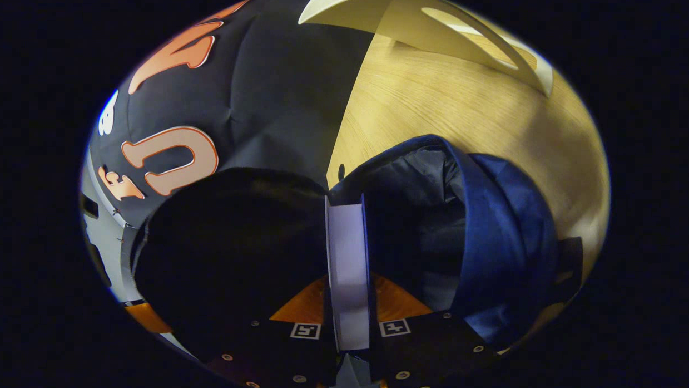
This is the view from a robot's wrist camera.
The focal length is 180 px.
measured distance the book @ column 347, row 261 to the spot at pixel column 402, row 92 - 29.4 centimetres
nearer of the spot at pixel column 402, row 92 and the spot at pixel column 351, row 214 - The spot at pixel column 351, row 214
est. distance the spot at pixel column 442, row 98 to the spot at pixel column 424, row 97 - 3.5 centimetres
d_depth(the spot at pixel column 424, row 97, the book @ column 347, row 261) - 7.2 centimetres
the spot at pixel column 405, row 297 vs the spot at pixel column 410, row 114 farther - The spot at pixel column 410, row 114
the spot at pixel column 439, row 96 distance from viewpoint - 17.8 centimetres
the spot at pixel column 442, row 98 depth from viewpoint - 17.6 centimetres
